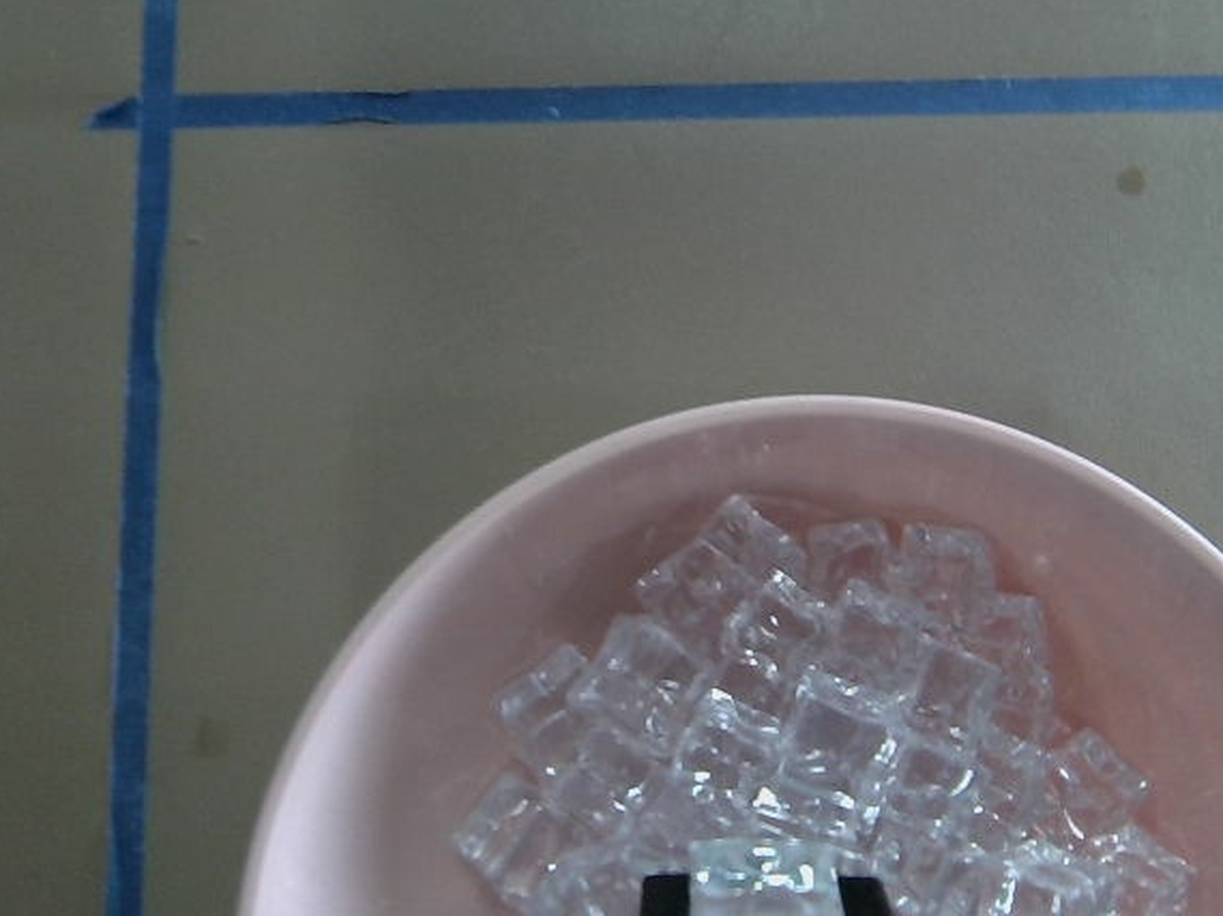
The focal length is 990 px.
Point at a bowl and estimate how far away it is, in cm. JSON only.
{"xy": [1174, 659], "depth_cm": 19.8}
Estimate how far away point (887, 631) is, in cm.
22.8
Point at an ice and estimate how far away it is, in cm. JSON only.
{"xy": [855, 550], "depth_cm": 23.1}
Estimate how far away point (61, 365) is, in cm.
28.0
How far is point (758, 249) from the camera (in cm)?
28.1
